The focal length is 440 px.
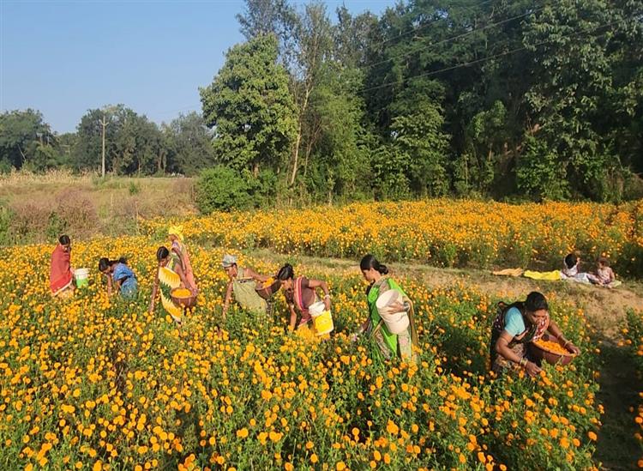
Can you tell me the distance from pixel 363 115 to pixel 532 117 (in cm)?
890

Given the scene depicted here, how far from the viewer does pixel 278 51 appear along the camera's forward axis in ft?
64.5

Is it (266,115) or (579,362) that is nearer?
(579,362)

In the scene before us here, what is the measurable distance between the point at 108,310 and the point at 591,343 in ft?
19.3

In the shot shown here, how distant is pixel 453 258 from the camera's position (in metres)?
8.88

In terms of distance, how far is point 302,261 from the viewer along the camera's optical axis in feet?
31.7

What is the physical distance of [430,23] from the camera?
2400 centimetres

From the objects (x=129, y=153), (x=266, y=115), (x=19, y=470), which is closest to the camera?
(x=19, y=470)

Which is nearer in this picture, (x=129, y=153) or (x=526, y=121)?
(x=526, y=121)

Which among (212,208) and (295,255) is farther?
(212,208)

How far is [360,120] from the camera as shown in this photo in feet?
83.0

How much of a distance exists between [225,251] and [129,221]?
643 cm

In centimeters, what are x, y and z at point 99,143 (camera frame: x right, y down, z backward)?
(-2221, -916, -4394)

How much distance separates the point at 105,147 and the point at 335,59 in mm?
28773

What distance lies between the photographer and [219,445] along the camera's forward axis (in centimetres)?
279

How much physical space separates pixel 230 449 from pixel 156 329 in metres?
2.12

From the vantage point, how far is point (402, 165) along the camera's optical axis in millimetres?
22578

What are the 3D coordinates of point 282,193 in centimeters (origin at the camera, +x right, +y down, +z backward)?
(-174, -187, -1958)

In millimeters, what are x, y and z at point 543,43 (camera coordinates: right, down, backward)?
(8893, -7677, -17594)

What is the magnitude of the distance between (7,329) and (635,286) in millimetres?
8949

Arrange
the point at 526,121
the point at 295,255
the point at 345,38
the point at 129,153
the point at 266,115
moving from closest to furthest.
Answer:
the point at 295,255 < the point at 266,115 < the point at 526,121 < the point at 345,38 < the point at 129,153

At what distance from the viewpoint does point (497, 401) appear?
3268 millimetres

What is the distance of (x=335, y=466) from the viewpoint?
2.59m
